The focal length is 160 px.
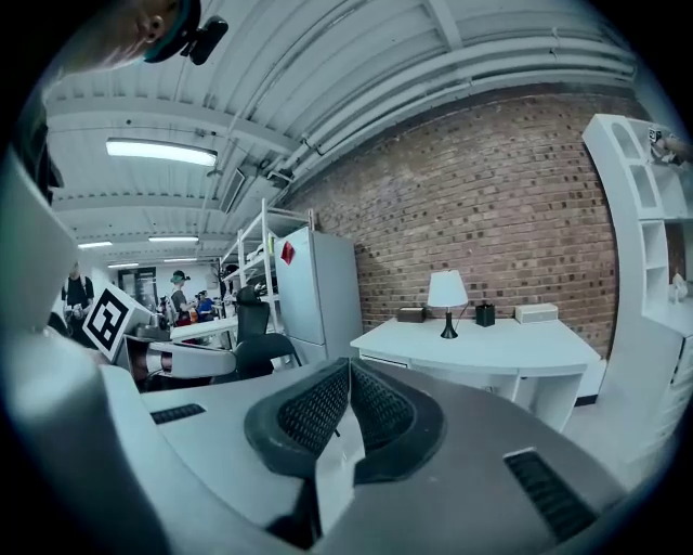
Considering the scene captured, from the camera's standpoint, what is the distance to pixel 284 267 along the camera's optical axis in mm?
1317

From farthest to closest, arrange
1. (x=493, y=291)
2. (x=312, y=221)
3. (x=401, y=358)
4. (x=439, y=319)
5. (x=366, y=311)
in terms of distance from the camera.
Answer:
(x=312, y=221), (x=366, y=311), (x=439, y=319), (x=493, y=291), (x=401, y=358)

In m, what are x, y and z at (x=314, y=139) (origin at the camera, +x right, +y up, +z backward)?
(-0.336, 1.360, -1.312)

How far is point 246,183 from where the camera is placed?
193.7cm

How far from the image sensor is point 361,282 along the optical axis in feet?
5.278

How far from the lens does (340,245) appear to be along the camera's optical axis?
1389 mm

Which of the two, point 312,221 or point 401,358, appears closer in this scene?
point 401,358

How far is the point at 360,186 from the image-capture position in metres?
1.534

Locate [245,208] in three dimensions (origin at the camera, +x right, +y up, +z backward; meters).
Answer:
(-1.886, 1.254, -2.567)

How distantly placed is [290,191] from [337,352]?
236.8cm

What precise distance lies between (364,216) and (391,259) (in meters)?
0.511

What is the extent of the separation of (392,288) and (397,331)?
17.10 inches

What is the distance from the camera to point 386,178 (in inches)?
53.11

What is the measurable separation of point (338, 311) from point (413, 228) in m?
0.905

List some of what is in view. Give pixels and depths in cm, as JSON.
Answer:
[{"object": "desk", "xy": [487, 348], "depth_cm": 59.1}]

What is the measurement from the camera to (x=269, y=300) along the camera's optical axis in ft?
4.662

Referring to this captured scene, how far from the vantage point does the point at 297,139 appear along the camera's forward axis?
1.647 metres

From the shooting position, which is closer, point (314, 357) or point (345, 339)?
point (314, 357)
